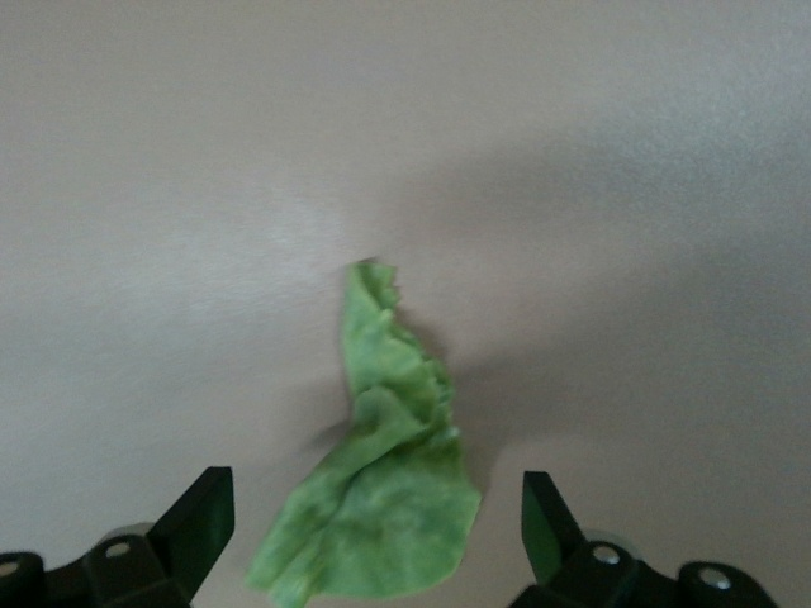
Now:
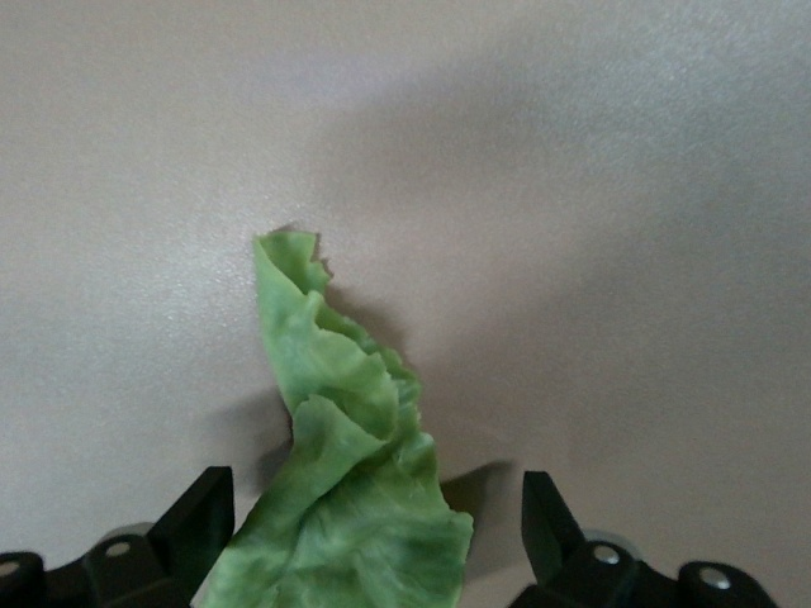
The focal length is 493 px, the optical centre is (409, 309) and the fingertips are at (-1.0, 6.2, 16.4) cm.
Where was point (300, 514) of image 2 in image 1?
[352, 475]
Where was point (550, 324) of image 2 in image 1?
[566, 351]
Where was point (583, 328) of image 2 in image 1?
[597, 352]
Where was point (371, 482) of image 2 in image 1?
[410, 457]
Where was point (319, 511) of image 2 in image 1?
[366, 475]
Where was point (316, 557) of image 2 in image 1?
[356, 512]
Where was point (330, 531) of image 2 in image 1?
[371, 492]
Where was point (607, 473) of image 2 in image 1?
[603, 469]
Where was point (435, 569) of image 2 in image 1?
[447, 531]
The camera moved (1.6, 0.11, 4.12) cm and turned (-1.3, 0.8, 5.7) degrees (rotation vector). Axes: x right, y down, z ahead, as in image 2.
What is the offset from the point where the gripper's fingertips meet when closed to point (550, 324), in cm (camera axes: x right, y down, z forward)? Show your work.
Match in image 1: (566, 351)
Lens distortion: small
With the camera's turn undone = (566, 351) rotated by (1.3, -0.8, -5.7) degrees = (561, 324)
Parallax in x = 561 - 550 = 11 px
Pixels from centre = 561 - 409 = 152 px
Depth = (focal length · move right - pixels from centre · move ahead) / parallax = (493 · 1.6 - 152 · 4.12) / 11 = (788.8 - 626.24) / 11 = 162.56 / 11 = 14.8 cm
Right of the camera = (x - centre x) · depth / focal length = (550 - 409) · 14.8 / 493 = 4.2 cm
Down from the camera = (y - centre y) · depth / focal length = (324 - 309) · 14.8 / 493 = 0.5 cm
From the fingertips = (right, down, depth) - fingertips = (4.2, 0.5, 14.8) - (-1.0, 6.2, 16.4) = (5.2, -5.7, -1.6) cm
Between the fingers? no
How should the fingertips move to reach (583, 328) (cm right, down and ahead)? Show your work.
Match in image 1: (597, 352)
Lens distortion: small
With the camera's turn undone = (597, 352) rotated by (1.3, -0.8, -5.7) degrees = (592, 322)
Parallax in x = 592 - 583 = 9 px, too small to triangulate
Depth by eye ≈ 14.7 cm
Right of the camera = (x - centre x) · depth / focal length = (583 - 409) · 14.7 / 493 = 5.2 cm
Down from the camera = (y - centre y) · depth / focal length = (328 - 309) · 14.7 / 493 = 0.6 cm
From the fingertips = (right, down, depth) - fingertips = (5.2, 0.6, 14.7) - (-1.0, 6.2, 16.4) = (6.2, -5.6, -1.7) cm
Between the fingers? no
